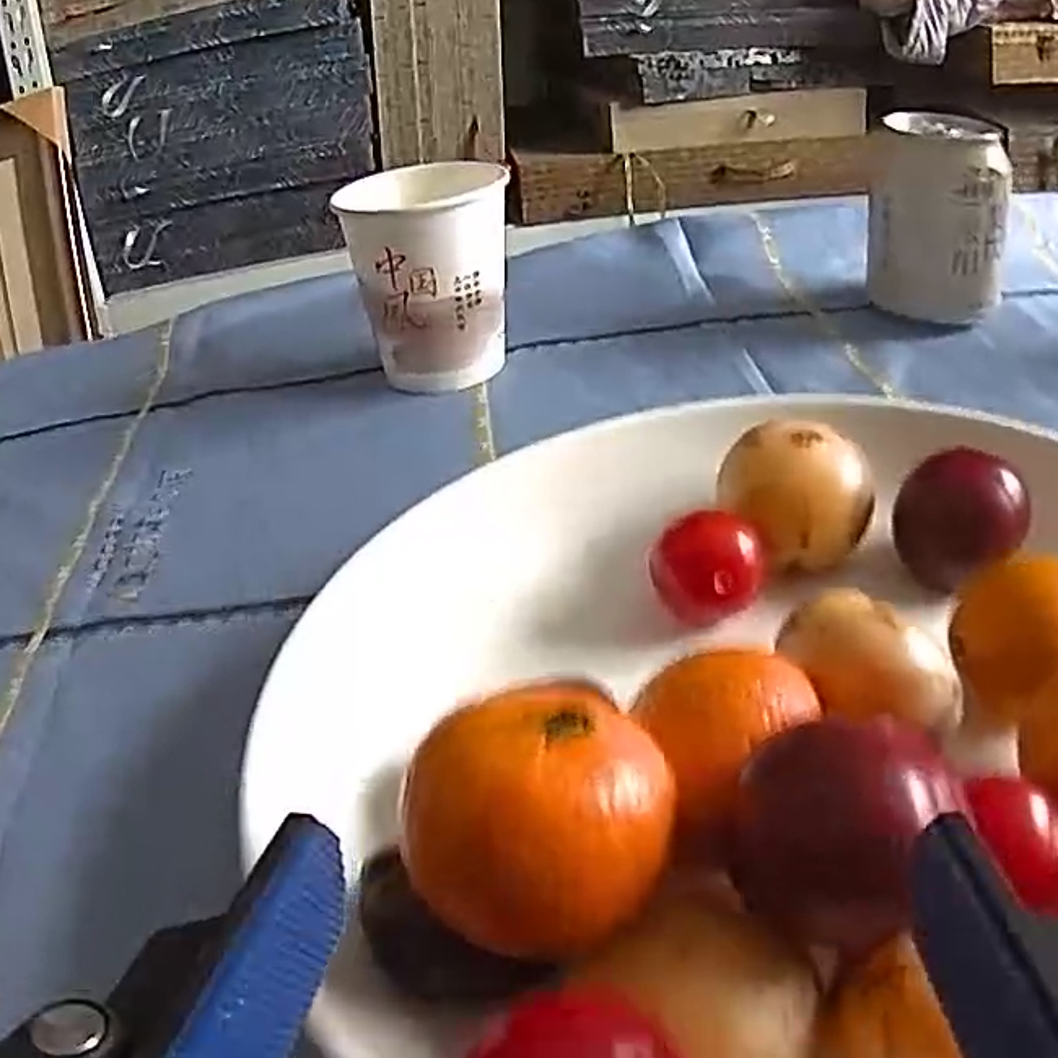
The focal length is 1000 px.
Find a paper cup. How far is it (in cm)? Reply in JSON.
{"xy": [425, 230], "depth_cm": 35.8}
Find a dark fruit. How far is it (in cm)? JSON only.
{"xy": [959, 516], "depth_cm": 25.5}
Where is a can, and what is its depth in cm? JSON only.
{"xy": [941, 179], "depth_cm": 38.9}
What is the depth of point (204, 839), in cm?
22.3
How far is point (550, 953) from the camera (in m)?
0.147
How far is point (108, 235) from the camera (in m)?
1.115
